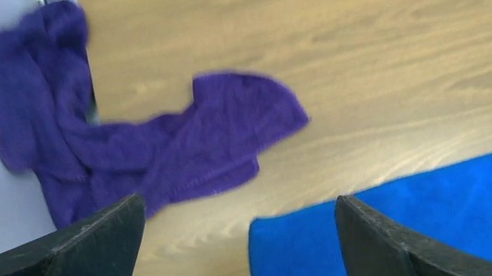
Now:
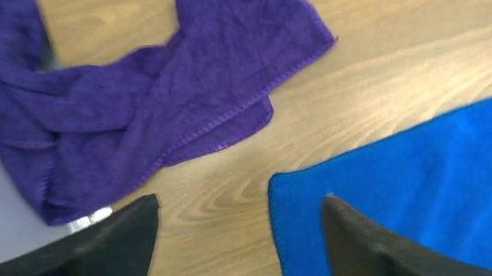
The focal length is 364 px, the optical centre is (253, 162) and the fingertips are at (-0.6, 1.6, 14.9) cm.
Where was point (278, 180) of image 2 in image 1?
[258, 223]
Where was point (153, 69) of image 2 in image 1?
[171, 128]
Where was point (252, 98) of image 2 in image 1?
[244, 157]
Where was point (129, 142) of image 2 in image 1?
[146, 181]
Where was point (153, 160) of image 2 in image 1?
[162, 197]
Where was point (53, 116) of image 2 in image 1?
[93, 156]
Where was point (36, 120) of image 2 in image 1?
[78, 159]
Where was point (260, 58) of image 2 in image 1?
[252, 128]
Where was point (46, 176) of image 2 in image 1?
[75, 204]
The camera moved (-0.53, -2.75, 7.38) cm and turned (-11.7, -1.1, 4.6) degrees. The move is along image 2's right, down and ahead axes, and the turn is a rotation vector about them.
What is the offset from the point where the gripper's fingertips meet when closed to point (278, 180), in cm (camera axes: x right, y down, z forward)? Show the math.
In image 1: (258, 223)
Lens distortion: small
Without the rotation = (258, 223) rotated by (11.7, 1.1, -4.6) degrees = (267, 147)
Shift in y = 147 - 180 = -33 px
Pixels from centre = 147 - 162 = -15 px
Depth = (focal length * move down - pixels from centre * move ahead) / shift = (364 * (-2.75) - (-15) * 7.38) / (-33) = (-1001 - (-110.7)) / (-33) = -890.3 / (-33) = 27.0 cm
Right of the camera = (x - centre x) * depth / focal length = (278 - 253) * 27.0 / 364 = 1.9 cm
Down from the camera = (y - centre y) * depth / focal length = (180 - 162) * 27.0 / 364 = 1.3 cm
Offset = (right, down, depth) - fingertips = (1.9, 1.3, 27.0) - (-0.6, 1.6, 14.9) = (2.5, -0.3, 12.1) cm
Between the fingers? no
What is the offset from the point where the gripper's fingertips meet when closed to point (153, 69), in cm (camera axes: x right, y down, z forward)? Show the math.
In image 1: (171, 128)
Lens distortion: small
Without the rotation = (171, 128) rotated by (11.7, 1.1, -4.6) degrees = (170, 58)
Shift in x = 170 - 153 = 17 px
Pixels from centre = 170 - 253 = -83 px
Depth = (focal length * move right - pixels from centre * move ahead) / shift = (364 * (-0.53) - (-83) * 7.38) / 17 = (-192.92 - (-612.54)) / 17 = 419.62 / 17 = 24.7 cm
Right of the camera = (x - centre x) * depth / focal length = (153 - 253) * 24.7 / 364 = -6.8 cm
Down from the camera = (y - centre y) * depth / focal length = (69 - 162) * 24.7 / 364 = -6.3 cm
Offset = (right, down, depth) - fingertips = (-6.8, -6.3, 24.7) - (-0.6, 1.6, 14.9) = (-6.2, -7.9, 9.8) cm
Between the fingers? no
